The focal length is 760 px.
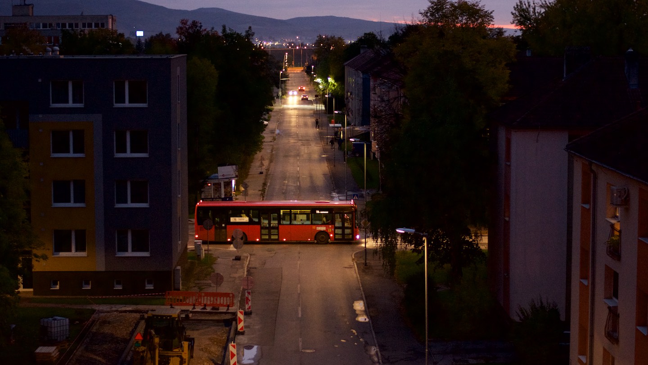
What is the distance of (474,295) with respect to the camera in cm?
2886

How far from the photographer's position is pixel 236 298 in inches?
1385

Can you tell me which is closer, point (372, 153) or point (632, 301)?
point (632, 301)

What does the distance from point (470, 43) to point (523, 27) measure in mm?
45497

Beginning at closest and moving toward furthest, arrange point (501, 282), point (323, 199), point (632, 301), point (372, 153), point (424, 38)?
point (632, 301), point (501, 282), point (424, 38), point (323, 199), point (372, 153)

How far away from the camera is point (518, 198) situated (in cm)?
2972

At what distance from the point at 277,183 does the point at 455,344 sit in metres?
37.9

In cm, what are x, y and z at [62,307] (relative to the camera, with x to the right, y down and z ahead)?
(-1113, 530, 3259)

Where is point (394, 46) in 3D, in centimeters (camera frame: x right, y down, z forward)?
(555, -1072, 6025)

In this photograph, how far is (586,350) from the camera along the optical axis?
22.5m

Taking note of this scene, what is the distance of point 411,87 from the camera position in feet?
115

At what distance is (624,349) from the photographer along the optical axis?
1934cm

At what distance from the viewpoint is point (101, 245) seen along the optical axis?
112ft

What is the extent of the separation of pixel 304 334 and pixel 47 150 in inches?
555

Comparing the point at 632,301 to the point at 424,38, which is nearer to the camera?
the point at 632,301

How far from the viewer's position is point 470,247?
3356 centimetres

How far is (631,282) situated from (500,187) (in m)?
12.8

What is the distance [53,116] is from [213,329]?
11998mm

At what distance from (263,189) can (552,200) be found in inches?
1400

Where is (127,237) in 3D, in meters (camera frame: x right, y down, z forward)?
(-8.90, 2.48, 34.66)

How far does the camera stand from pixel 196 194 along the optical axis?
171 feet

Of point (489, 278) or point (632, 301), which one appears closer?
point (632, 301)

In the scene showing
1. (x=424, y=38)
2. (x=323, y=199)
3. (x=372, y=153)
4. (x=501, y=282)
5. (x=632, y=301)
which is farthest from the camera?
(x=372, y=153)
